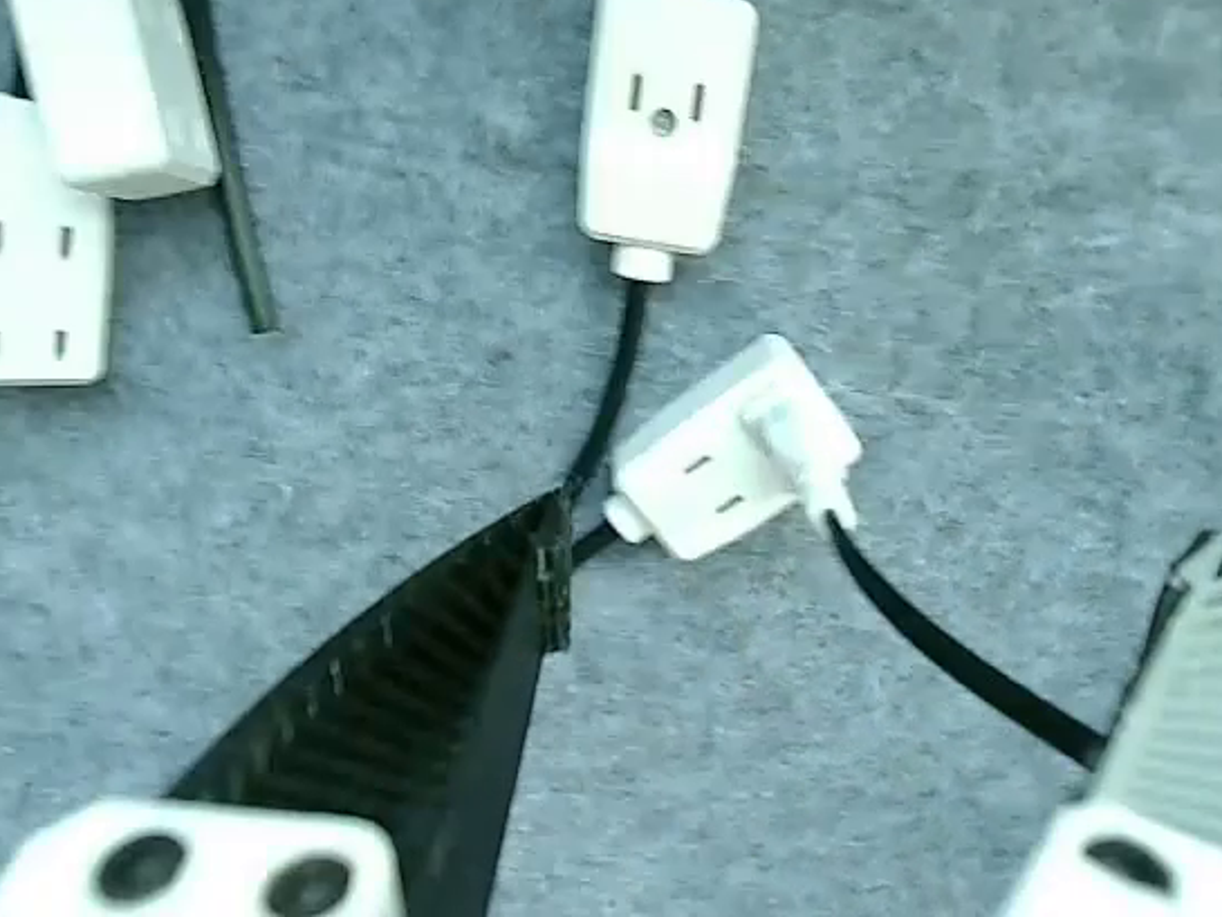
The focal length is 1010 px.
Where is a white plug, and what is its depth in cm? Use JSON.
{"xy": [799, 442], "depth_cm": 20.2}
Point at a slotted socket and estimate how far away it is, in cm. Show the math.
Pixel: (5, 279)
Edge pixels: (20, 99), (20, 384)
Apparent size = 384 - 99 = 285 px
True size ~ 5.4 cm
Distance = focal length * true size / apparent size = 1010 * 5.4 / 285 = 19.1 cm
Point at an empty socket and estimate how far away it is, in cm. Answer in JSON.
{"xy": [667, 113], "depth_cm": 19.1}
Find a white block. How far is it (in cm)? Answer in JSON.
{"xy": [97, 43], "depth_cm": 17.4}
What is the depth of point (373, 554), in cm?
24.2
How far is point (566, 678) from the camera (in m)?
0.25
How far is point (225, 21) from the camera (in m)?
0.20
